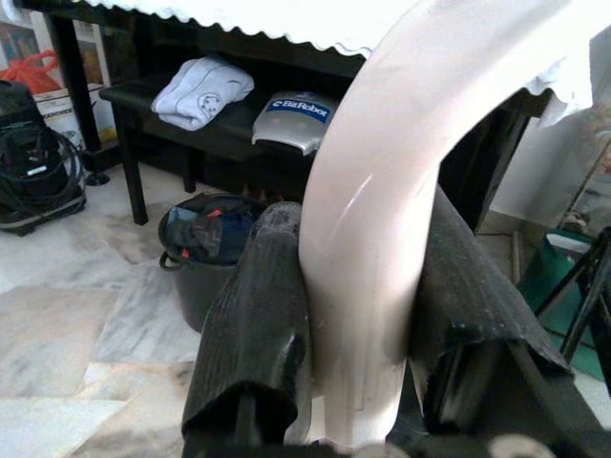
Q: What is the depth value of pixel 34,324? Answer in mm.
A: 916 mm.
Q: Could you work out the distance between pixel 88,370 and pixel 194,80? Answer in mm.
A: 716 mm.
Q: How far is pixel 88,370 from where the picture was taken? Answer in mm.
A: 845 mm.
Q: distance from pixel 34,324 to pixel 338,117? Answer in mm.
A: 1123 mm.
Q: closest to cam between pixel 589,160 and pixel 194,80?
A: Pixel 194,80.
Q: Q: distance between pixel 589,160 and pixel 67,283? Answer in mm.
A: 1513 mm.
Q: Pixel 67,283 and pixel 338,117: which is further from the camera?
A: Pixel 67,283.
